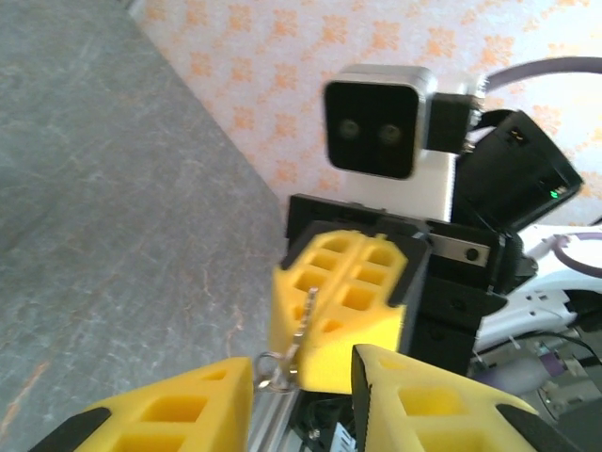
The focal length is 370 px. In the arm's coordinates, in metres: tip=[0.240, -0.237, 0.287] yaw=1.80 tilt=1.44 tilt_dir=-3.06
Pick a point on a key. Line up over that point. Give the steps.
Key: pixel (302, 325)
Where the gripper would land: below the image
Gap right in the image ≈ 0.008 m
Gap up in the image ≈ 0.020 m
Image right, in the arm's axes = (cos(yaw), sin(yaw)) = (cos(1.80), sin(1.80)) = (-0.227, 0.974)
Image up, in the arm's axes = (-sin(yaw), cos(yaw)) = (-0.974, -0.227)
Move = gap right × image right + gap up × image up = 0.008 × (-0.227, 0.974) + 0.020 × (-0.974, -0.227) = (-0.021, 0.003) m
New position = tip + move = (0.240, -0.237) + (-0.021, 0.003) = (0.219, -0.234) m
Length of the move = √((-0.021)² + 0.003²) = 0.021 m
Lined up before moving (within 0.02 m)? 0.021 ≥ 0.02, so no
